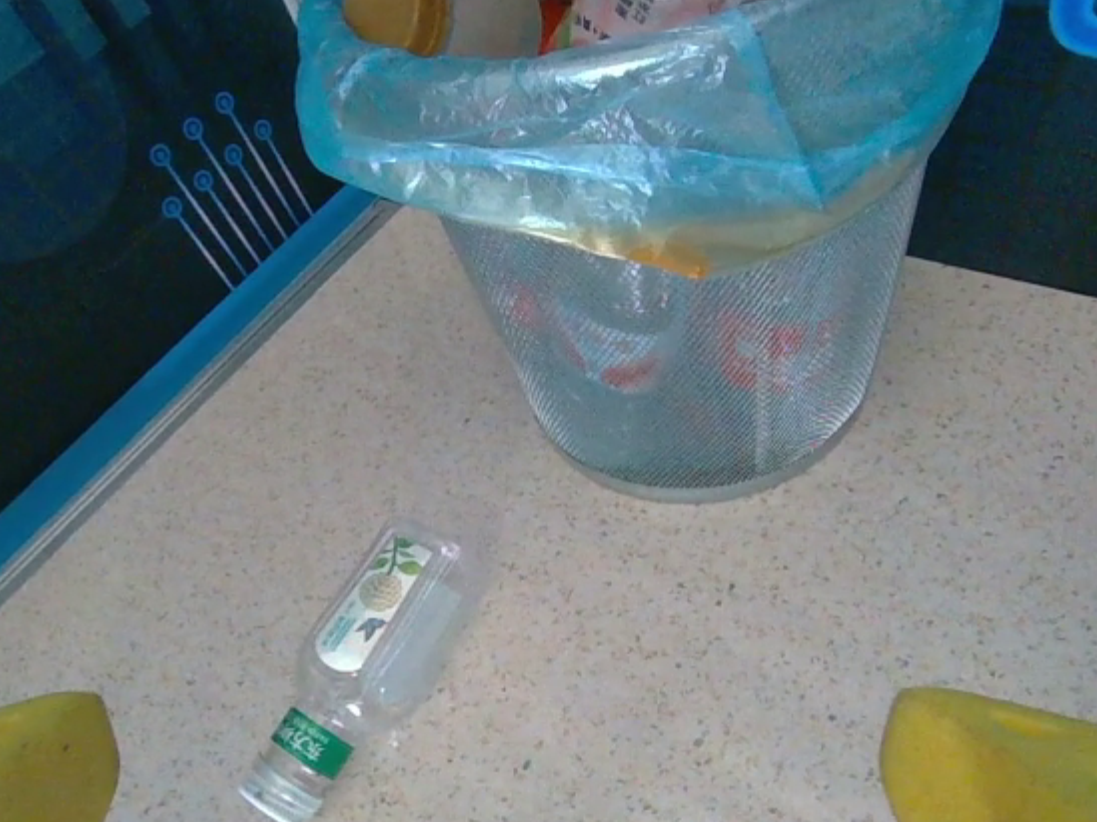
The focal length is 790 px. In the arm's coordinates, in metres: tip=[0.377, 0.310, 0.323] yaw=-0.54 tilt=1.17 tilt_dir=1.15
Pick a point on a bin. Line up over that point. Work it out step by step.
Bin: pixel (688, 391)
Going straight down, the gripper lands: below the picture
Error right in the picture: about 0.042 m
Error up in the picture: about 0.219 m
Picture right, in the arm's axes = (cos(yaw), sin(yaw)) = (cos(-0.54), sin(-0.54)) = (0.858, -0.514)
Picture up, in the arm's axes = (-sin(yaw), cos(yaw)) = (0.514, 0.858)
Move = error right * picture right + error up * picture up = 0.042 * (0.858, -0.514) + 0.219 * (0.514, 0.858) = (0.149, 0.166) m
New position = tip + move = (0.377, 0.310) + (0.149, 0.166) = (0.526, 0.476) m
Distance to move = sqrt(0.149^2 + 0.166^2) = 0.223 m
Already lined up (within 0.02 m)? 0.223 >= 0.02, so no
